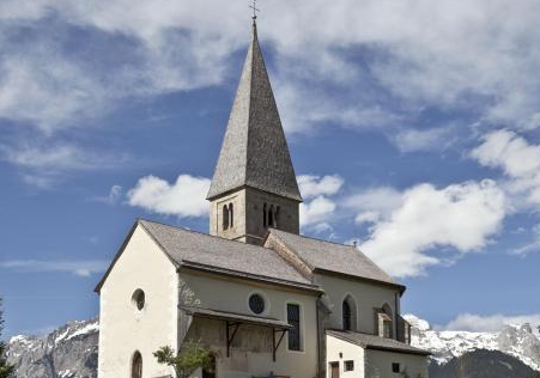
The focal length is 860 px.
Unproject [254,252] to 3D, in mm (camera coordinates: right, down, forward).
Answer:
(-1029, 4250, 57282)

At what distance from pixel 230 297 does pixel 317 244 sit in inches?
589

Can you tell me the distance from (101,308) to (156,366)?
25.3 feet

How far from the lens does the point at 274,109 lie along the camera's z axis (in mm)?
74792

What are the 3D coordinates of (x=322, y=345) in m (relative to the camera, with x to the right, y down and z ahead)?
(3.36, 9.96, 54.98)

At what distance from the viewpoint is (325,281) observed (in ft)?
190

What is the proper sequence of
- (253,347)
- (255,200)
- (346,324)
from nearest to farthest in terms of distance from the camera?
(253,347)
(346,324)
(255,200)

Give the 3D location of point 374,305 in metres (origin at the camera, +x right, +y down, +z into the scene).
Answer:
(7.42, 8.32, 61.35)

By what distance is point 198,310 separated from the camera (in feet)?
154

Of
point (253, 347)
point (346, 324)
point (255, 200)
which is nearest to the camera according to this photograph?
point (253, 347)

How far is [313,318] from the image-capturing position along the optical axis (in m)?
55.2

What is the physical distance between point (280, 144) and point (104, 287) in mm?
25235

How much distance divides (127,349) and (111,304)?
11.9 ft

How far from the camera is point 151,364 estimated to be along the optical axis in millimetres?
47626

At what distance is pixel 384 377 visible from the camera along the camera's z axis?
54.2 metres

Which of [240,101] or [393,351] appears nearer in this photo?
[393,351]

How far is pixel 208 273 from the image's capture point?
48997 mm

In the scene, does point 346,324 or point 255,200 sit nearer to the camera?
point 346,324

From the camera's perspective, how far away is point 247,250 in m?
57.0

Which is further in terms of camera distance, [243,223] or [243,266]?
[243,223]

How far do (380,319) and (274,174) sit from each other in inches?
672

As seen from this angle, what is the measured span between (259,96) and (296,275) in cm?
2274

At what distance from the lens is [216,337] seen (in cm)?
4797
